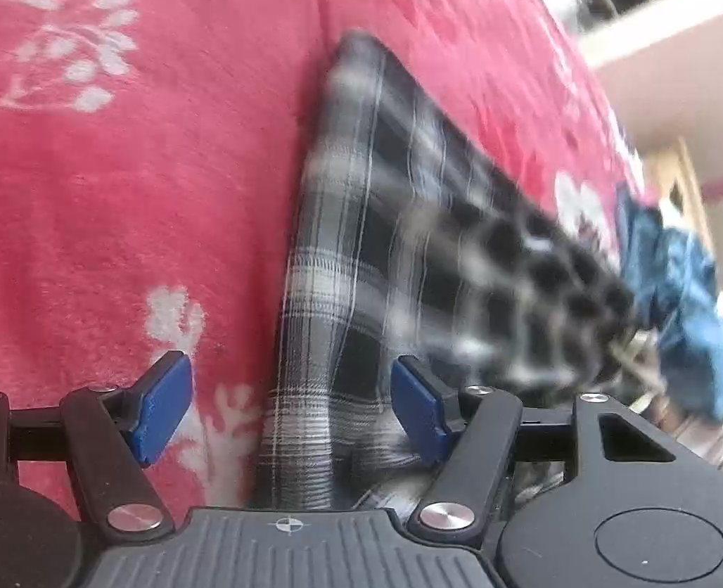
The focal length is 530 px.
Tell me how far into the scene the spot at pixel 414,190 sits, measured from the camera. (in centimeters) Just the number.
27.9
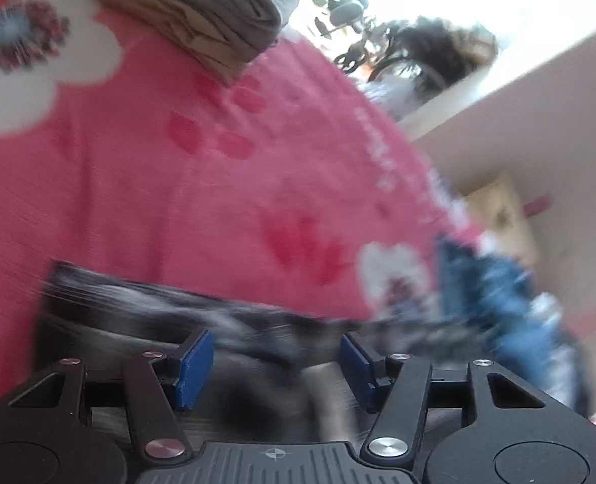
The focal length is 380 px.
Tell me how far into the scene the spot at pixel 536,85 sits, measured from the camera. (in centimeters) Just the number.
139.7
